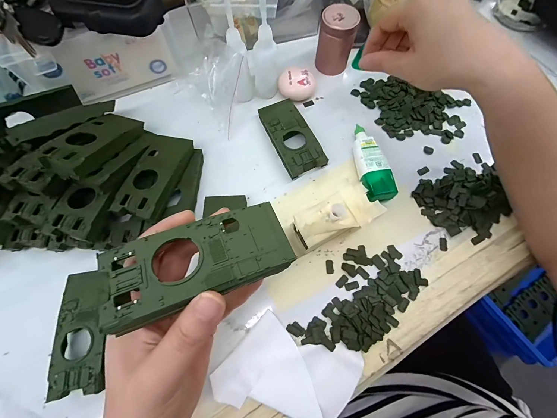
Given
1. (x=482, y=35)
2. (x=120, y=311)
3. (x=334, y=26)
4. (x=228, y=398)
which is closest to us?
(x=120, y=311)

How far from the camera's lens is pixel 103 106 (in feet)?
0.962

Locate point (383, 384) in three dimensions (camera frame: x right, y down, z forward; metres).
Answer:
(0.149, 0.248, 0.356)

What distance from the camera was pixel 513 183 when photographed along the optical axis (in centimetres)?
24.1

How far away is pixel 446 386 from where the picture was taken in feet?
1.111

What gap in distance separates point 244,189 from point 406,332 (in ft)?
0.725

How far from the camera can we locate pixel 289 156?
286 mm

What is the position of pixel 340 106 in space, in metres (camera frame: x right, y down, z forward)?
(0.082, -0.136, 0.333)

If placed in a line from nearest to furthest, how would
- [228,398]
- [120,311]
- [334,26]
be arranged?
[120,311]
[228,398]
[334,26]

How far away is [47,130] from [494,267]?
47.9 centimetres

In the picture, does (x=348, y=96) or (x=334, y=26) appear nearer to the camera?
(x=334, y=26)

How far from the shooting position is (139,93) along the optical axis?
350 millimetres

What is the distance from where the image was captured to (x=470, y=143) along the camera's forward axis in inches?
12.22

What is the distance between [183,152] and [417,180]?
10.68 inches

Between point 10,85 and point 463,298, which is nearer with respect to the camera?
point 463,298

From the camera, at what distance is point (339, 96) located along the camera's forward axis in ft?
1.112

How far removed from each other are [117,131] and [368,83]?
0.316 meters

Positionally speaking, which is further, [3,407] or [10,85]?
[10,85]

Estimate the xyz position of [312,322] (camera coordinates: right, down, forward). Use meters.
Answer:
(0.033, 0.111, 0.246)

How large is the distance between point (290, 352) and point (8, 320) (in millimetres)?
296

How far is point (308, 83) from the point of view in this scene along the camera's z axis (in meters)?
0.319

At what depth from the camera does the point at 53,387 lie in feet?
0.698

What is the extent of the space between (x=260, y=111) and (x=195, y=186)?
0.125m
